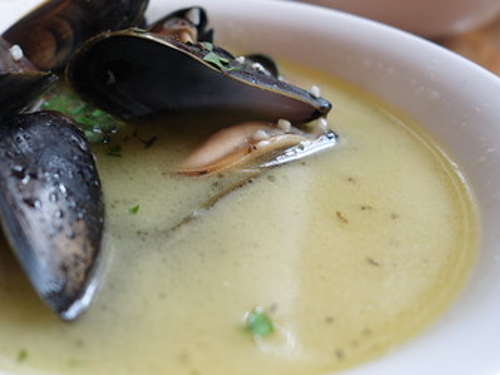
Measure longest side of the open mussel shell at pixel (x=182, y=79).
A) 13.6 cm
B) 6.2 cm
C) 2.8 cm
D) 1.3 cm
B

From where this photo was taken, how far away is the open mussel shell at pixel (x=182, y=79)?
A) 12.5 cm
B) 24.2 cm
C) 6.5 cm
D) 47.0 cm
B

